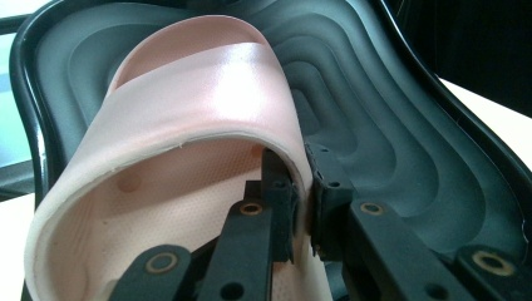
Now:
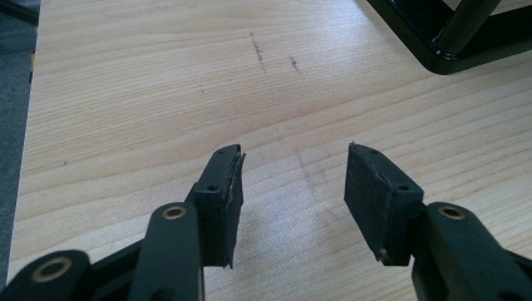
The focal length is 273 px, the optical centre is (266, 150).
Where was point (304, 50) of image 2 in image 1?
out of view
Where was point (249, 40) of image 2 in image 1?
out of view
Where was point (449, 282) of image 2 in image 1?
on the gripper
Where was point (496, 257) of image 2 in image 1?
on the gripper
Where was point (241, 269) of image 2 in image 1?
out of view
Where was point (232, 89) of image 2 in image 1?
out of view
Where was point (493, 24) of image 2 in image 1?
out of view
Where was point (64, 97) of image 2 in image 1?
out of view
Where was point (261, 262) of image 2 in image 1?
out of view
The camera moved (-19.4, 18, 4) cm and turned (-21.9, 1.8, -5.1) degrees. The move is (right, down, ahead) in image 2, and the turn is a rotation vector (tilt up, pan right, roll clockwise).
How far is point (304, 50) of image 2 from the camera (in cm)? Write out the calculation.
In image 1: out of view, so can't triangulate
Estimated depth ~ 18.9 cm
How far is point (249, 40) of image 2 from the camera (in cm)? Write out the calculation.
In image 1: out of view, so can't triangulate
Estimated depth ~ 19.4 cm
